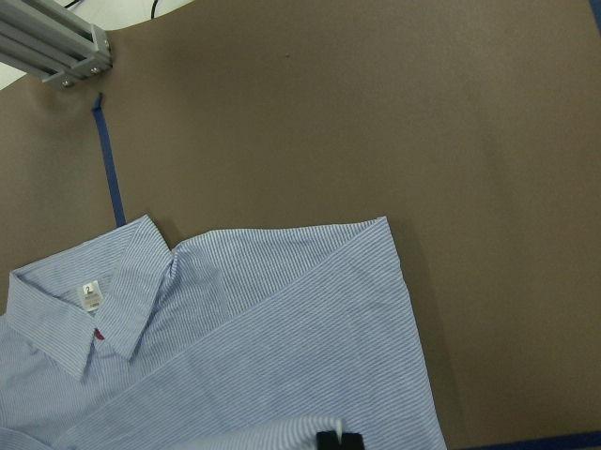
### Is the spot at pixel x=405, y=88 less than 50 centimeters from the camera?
Yes

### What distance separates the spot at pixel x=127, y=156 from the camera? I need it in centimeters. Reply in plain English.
The camera is separated from the spot at pixel x=127, y=156 by 38.8 centimeters.

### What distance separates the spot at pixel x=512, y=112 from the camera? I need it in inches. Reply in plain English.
The distance between the lens and the spot at pixel x=512, y=112 is 11.8 inches.

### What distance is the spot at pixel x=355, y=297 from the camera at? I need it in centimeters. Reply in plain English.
Looking through the camera, the spot at pixel x=355, y=297 is about 32.0 centimeters away.

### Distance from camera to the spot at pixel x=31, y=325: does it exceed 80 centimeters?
No

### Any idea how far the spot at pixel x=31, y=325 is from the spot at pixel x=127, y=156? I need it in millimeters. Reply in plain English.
The actual distance between the spot at pixel x=31, y=325 and the spot at pixel x=127, y=156 is close to 187 millimeters.

